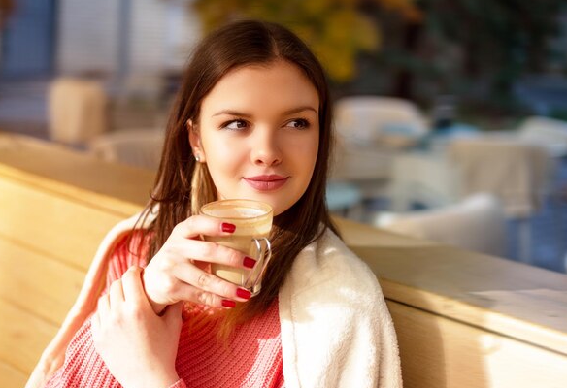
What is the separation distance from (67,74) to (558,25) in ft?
17.5

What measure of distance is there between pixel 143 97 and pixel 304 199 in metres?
6.35

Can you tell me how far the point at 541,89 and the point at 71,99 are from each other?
5.30 metres

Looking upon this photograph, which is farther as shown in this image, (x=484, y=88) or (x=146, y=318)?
(x=484, y=88)

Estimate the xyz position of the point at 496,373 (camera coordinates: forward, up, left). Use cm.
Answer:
(103, -23, -27)

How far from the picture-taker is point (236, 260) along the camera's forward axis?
37.6 inches

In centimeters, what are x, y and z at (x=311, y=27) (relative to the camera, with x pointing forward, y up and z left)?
(559, 115, -19)

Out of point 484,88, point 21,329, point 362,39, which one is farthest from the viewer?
point 484,88

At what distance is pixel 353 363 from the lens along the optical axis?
40.7 inches

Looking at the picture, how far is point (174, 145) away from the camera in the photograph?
1.23m

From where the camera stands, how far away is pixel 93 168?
2.02 metres

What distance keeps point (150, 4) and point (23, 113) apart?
150 centimetres

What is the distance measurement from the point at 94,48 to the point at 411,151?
3909mm

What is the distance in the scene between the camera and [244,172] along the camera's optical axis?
1.10 meters

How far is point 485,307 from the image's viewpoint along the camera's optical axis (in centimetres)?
104

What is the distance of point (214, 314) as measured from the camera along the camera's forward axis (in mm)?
1189

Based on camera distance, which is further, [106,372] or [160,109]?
[160,109]

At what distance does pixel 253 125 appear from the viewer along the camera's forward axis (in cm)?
110

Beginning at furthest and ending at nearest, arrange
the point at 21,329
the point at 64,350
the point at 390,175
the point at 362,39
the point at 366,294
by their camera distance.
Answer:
1. the point at 362,39
2. the point at 390,175
3. the point at 21,329
4. the point at 64,350
5. the point at 366,294

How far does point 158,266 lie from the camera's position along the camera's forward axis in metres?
1.04

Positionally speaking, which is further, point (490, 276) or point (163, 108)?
point (163, 108)

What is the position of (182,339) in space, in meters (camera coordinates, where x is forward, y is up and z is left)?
(1.19, -0.22, 0.15)

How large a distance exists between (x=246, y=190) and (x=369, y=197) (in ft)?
11.4
